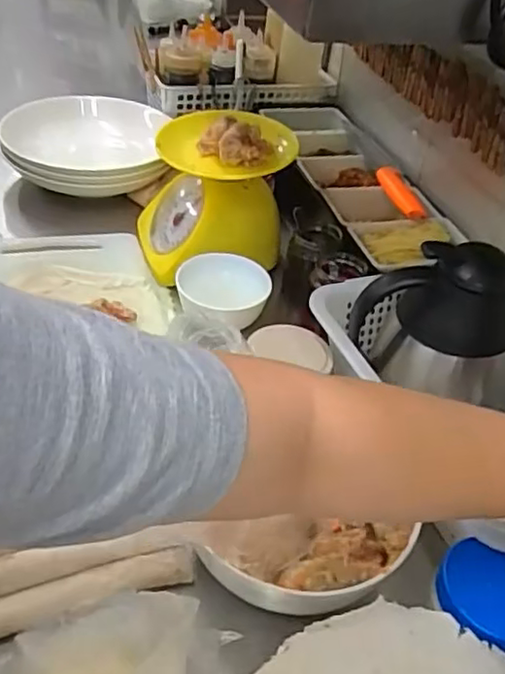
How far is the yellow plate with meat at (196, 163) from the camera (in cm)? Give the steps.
Edge pixels: (155, 145), (299, 145)
True size ≈ 17.0 cm
Apparent size = 299 - 155 = 144 px
Focal length ≈ 640 px
Depth = focal length * true size / apparent size = 640 * 17.0 / 144 = 75.6 cm
